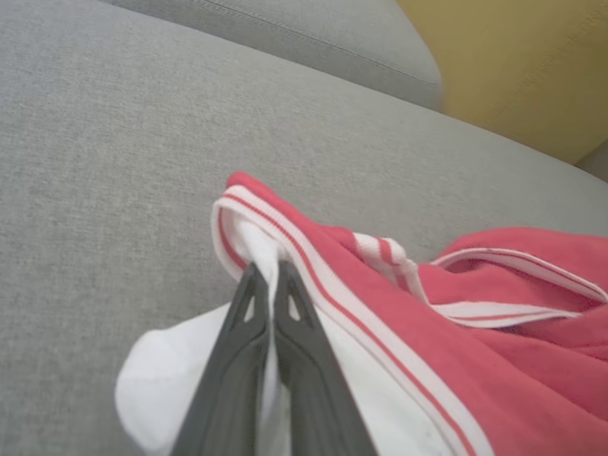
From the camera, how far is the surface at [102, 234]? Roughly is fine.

~6 in.

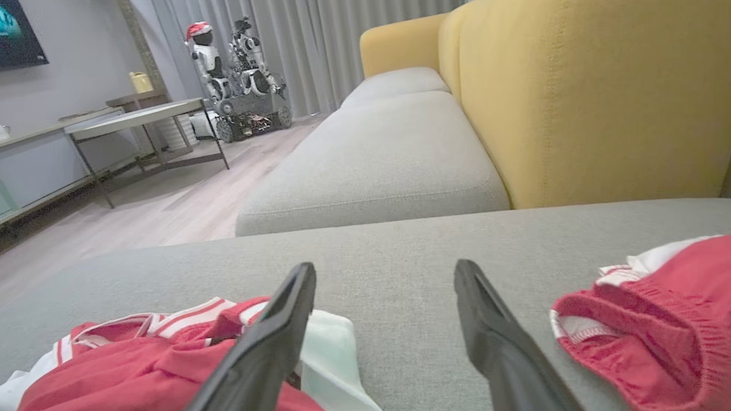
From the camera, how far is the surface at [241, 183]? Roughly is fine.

~82 in.

